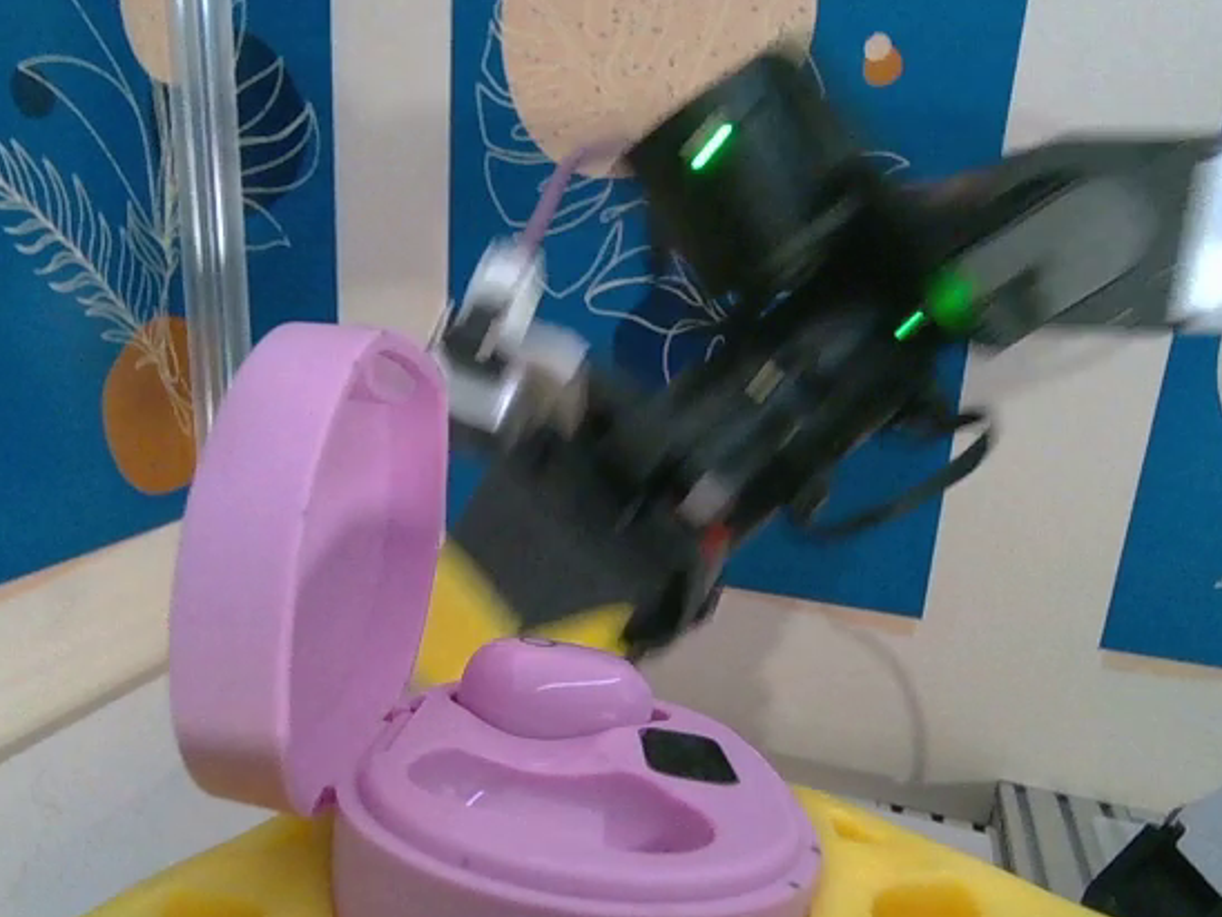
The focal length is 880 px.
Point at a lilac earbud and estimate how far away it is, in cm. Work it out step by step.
Position in the image: (529, 688)
Edges: (458, 688), (647, 688)
Span in the image = 647 - 458 = 189 px
Physical span ≈ 1.9 cm
Distance from the camera = focal length * physical span / span in the image = 880 * 1.9 / 189 = 8.8 cm
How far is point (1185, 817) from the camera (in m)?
0.372
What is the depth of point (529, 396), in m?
0.297
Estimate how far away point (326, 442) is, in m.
0.059
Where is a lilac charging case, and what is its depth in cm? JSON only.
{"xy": [574, 869], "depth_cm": 5.5}
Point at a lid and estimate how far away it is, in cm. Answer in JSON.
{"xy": [335, 643], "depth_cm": 8.8}
